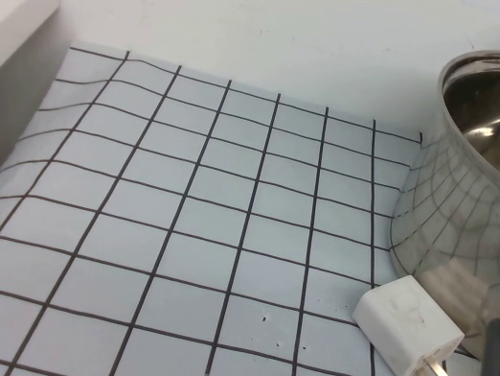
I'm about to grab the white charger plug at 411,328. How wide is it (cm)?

4.8 cm.

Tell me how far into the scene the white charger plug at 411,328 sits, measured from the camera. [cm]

34.6 cm.

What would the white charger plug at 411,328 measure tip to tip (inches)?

2.8 in.

